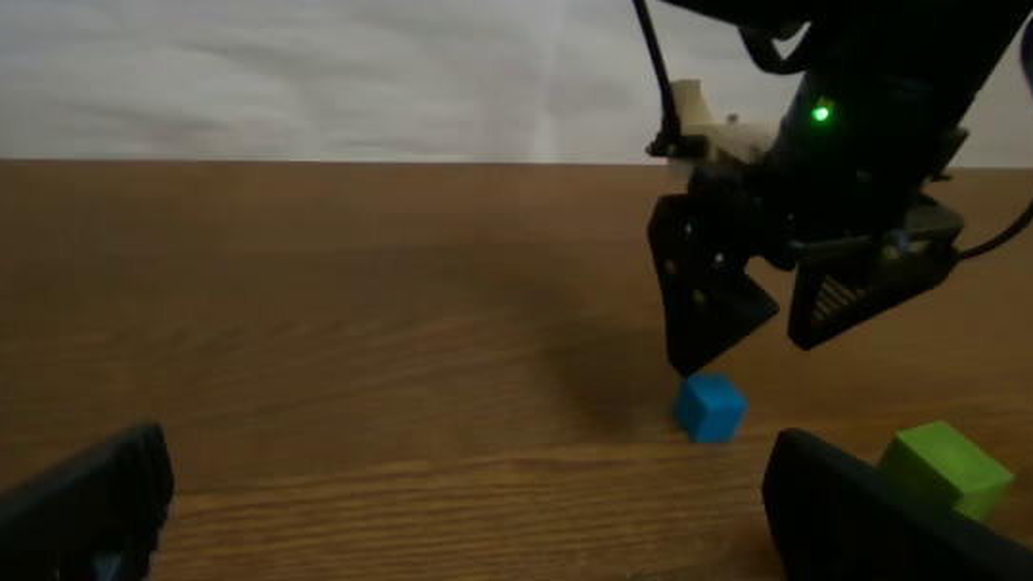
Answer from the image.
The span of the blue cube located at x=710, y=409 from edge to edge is 4 cm.
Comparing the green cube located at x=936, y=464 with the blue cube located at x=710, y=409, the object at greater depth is the blue cube.
